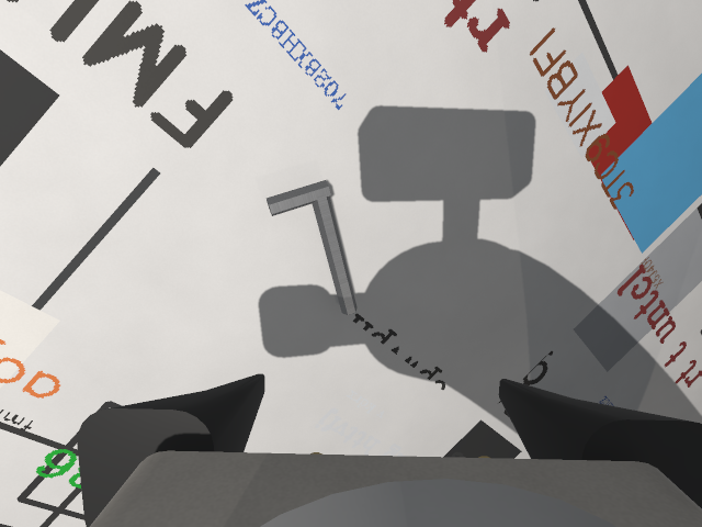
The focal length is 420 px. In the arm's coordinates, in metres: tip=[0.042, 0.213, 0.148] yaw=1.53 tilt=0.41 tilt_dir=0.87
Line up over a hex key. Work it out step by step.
Hex key: pixel (327, 234)
Where the gripper would land: (319, 279)
Offset right in the picture ≈ 0.002 m
Offset up in the picture ≈ 0.026 m
Picture right, in the arm's axes = (cos(yaw), sin(yaw)) = (cos(1.53), sin(1.53)) = (0.041, 0.999)
Picture up, in the arm's axes = (-sin(yaw), cos(yaw)) = (-0.999, 0.041)
Move = offset right × picture right + offset up × picture up = 0.002 × (0.041, 0.999) + 0.026 × (-0.999, 0.041) = (-0.026, 0.003) m
New position = tip + move = (0.042, 0.213) + (-0.026, 0.003) = (0.016, 0.216) m
Distance to move = √((-0.026)² + 0.003²) = 0.026 m
Lined up before the move (within 0.02 m)? 0.026 ≥ 0.02, so no
